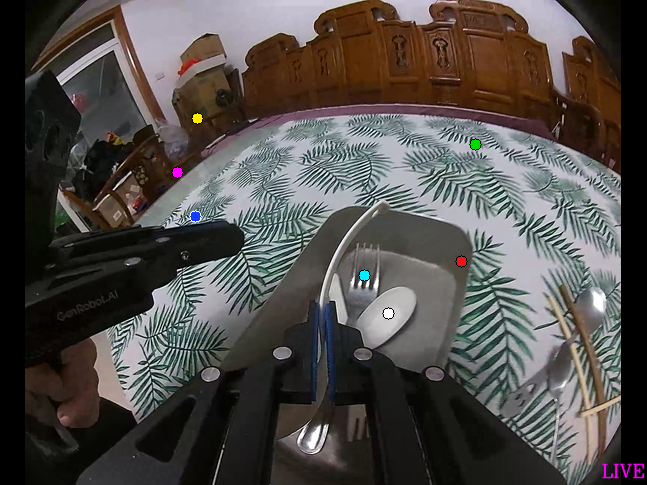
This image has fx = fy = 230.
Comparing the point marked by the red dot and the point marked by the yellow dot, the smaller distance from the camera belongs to the point marked by the red dot.
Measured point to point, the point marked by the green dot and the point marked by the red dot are 32 centimetres apart.
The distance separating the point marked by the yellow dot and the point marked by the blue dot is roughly 163 centimetres.
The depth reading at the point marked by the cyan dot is 21 centimetres.
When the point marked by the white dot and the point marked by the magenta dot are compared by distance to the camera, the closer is the point marked by the white dot.
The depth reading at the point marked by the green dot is 32 centimetres.
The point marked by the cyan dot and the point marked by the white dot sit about 5 centimetres from each other.
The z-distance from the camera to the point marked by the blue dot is 42 centimetres.
